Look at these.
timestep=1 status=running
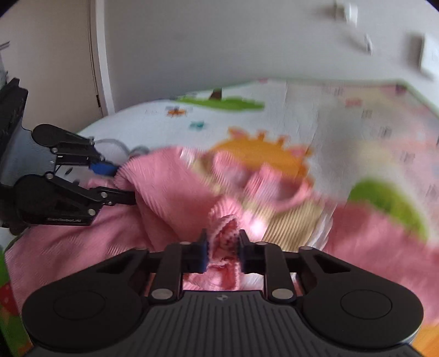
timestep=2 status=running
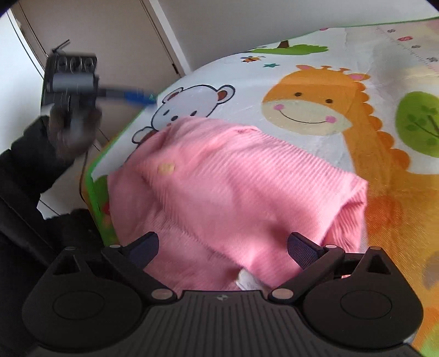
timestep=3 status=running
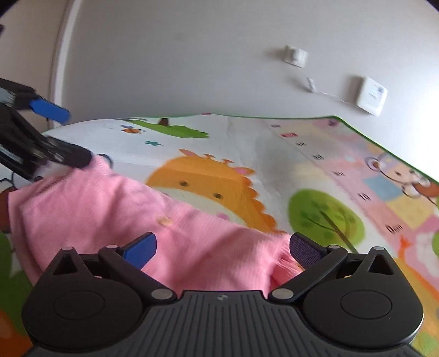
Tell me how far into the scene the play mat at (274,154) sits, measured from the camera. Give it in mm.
approximately 545mm
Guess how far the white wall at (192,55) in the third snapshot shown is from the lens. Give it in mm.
approximately 802mm
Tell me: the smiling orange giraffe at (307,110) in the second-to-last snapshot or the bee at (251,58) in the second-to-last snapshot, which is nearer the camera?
the smiling orange giraffe
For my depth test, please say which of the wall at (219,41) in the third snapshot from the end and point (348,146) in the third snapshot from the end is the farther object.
the wall at (219,41) in the third snapshot from the end
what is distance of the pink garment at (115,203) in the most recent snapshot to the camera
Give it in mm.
approximately 195mm
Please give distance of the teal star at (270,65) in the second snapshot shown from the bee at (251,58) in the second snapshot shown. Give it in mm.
approximately 109mm
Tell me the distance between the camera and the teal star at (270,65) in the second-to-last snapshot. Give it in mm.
approximately 450mm
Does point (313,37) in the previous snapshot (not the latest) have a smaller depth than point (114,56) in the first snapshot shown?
yep
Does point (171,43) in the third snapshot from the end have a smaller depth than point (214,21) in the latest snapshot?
nope
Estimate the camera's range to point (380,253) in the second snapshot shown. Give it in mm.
approximately 73mm
